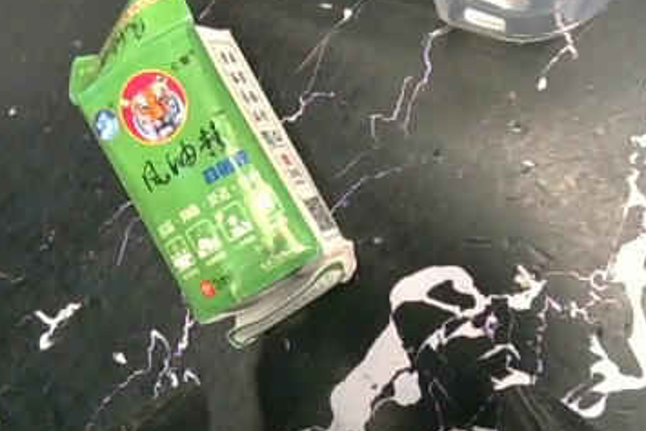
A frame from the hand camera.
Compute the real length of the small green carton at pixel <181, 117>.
About 3 inches.
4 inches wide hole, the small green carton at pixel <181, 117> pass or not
Yes.
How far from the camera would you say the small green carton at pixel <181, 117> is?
About 6 inches.
